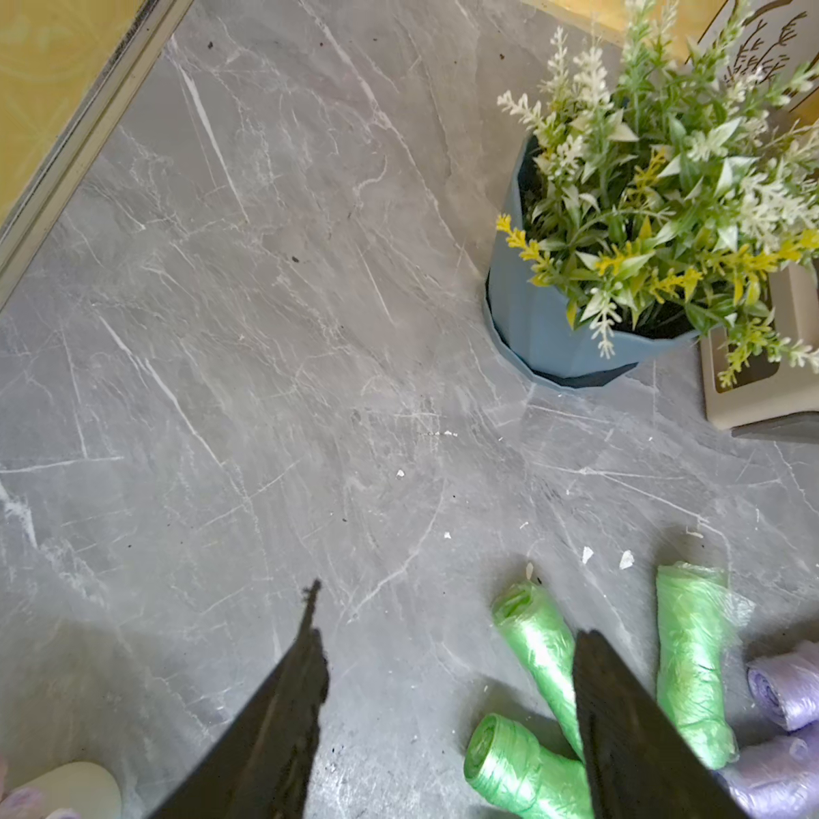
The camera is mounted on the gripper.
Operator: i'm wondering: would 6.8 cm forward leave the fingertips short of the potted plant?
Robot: yes
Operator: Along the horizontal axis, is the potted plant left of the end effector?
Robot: no
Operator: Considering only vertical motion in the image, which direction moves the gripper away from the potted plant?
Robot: down
